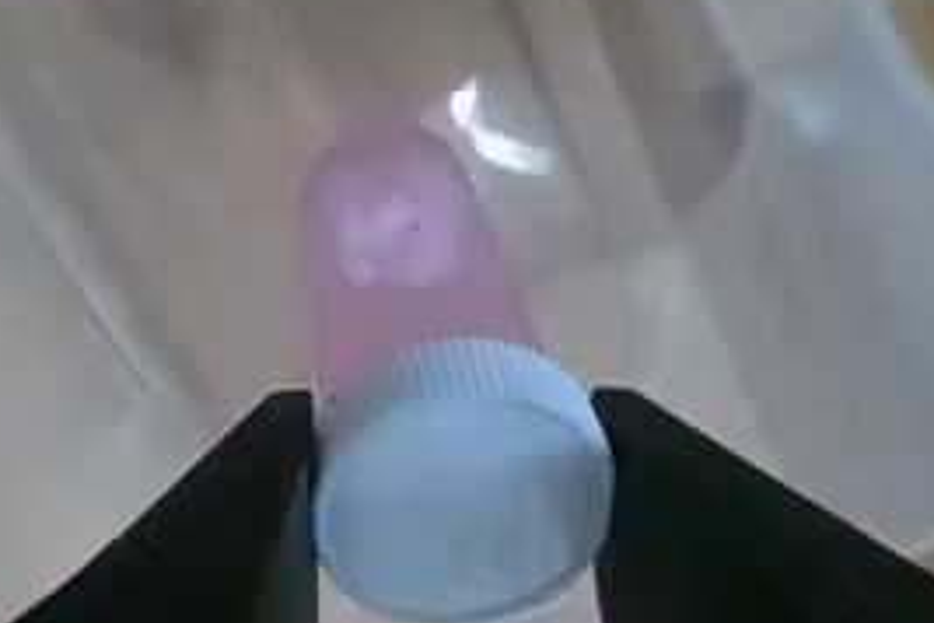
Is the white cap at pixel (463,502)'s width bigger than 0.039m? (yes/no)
No.
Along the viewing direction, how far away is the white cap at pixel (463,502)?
The camera is separated from the white cap at pixel (463,502) by 0.089m.
